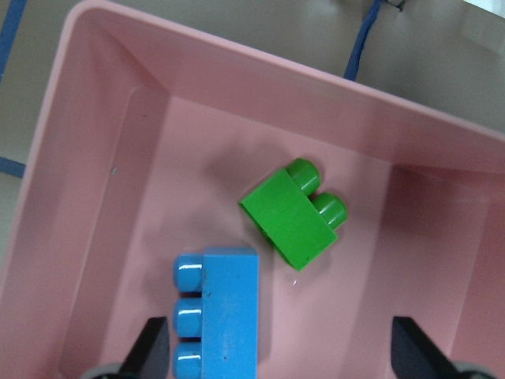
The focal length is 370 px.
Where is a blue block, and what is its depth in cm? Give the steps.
Pixel: (219, 316)
Endpoints: (173, 312), (257, 314)
Size in pixels = √((257 − 173)² + (314 − 312)²) = 84 px
True size ≈ 5.8 cm
Depth = focal length × true size ÷ size in pixels = 370 × 5.8 ÷ 84 = 25.5 cm
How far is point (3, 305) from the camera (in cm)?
16.9
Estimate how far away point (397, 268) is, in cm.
29.9
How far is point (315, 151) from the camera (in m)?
0.290
